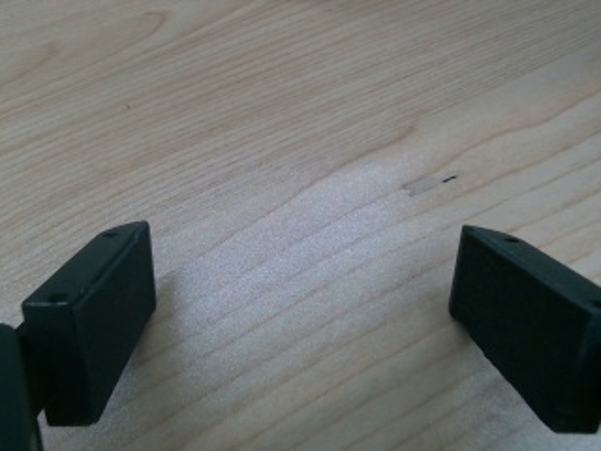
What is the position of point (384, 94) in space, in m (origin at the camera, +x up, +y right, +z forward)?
(0.045, 0.028, 0.143)

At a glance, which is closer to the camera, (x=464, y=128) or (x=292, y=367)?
(x=292, y=367)

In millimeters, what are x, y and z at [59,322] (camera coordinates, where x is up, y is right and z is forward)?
(-14, -36, 57)

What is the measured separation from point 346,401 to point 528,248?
0.167 feet

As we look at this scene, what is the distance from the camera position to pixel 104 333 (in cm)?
6.5

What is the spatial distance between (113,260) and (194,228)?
0.04 m

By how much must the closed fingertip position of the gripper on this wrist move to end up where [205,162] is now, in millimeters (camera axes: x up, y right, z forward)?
(27, -28, 10)

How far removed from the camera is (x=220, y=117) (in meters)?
0.13

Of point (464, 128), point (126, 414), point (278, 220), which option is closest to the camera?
point (126, 414)

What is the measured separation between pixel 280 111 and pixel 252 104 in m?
0.01

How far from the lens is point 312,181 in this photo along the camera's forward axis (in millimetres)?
124

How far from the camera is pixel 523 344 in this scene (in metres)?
0.07

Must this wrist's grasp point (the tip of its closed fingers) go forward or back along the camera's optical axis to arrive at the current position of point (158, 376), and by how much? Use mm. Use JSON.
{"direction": "back", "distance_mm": 19}

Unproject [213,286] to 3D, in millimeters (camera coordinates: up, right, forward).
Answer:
(-16, -23, 106)

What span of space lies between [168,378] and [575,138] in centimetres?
14.4

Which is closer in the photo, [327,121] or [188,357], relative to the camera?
[188,357]

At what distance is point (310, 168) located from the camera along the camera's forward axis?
0.13 metres

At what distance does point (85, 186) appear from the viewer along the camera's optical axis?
117 mm

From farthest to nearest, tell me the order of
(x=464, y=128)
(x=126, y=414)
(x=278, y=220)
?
(x=464, y=128)
(x=278, y=220)
(x=126, y=414)

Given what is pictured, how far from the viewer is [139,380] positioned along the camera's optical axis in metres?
0.09

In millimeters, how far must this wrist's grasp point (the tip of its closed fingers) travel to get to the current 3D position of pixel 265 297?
16

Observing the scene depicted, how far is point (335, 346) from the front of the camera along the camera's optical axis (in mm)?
102

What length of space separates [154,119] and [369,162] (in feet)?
0.23

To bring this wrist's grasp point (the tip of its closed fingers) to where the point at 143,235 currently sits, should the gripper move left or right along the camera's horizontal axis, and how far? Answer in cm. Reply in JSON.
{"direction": "left", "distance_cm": 3.2}

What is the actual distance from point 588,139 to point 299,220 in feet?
0.33

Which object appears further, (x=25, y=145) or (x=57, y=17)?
(x=57, y=17)

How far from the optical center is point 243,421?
92 millimetres
